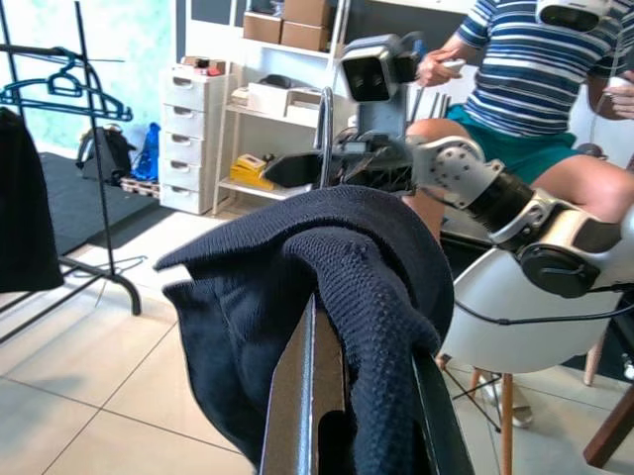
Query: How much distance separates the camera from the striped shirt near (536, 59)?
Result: 103.8 cm
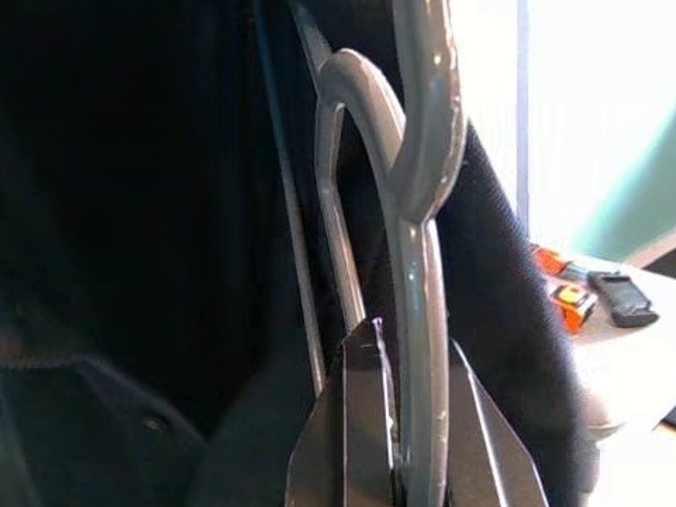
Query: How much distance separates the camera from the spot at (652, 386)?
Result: 94.1 cm
